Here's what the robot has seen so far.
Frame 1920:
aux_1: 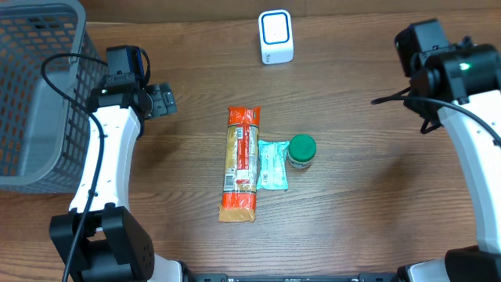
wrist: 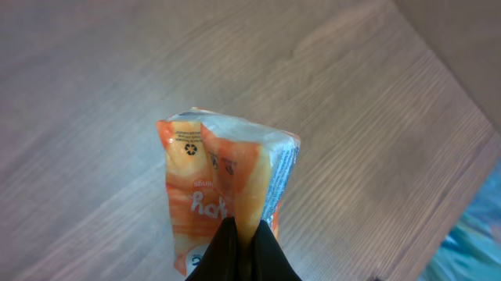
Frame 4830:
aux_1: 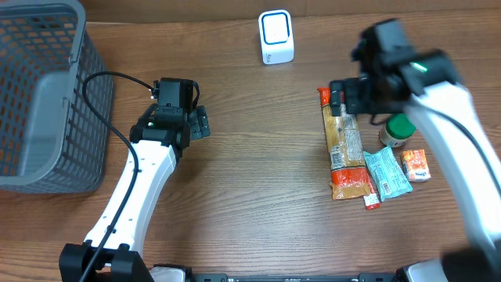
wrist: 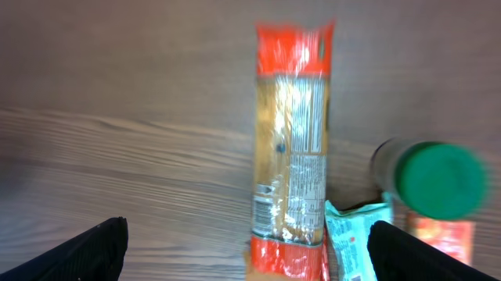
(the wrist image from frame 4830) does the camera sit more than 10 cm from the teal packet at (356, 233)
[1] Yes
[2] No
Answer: [1]
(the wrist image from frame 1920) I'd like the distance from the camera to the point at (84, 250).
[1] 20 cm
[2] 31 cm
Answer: [2]
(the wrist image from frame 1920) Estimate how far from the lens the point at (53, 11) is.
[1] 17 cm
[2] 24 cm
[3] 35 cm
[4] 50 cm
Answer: [3]
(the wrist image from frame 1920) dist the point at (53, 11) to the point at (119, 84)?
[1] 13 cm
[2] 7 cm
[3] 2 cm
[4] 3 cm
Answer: [1]
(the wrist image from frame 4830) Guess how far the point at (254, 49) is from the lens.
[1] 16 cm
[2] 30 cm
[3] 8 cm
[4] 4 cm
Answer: [2]
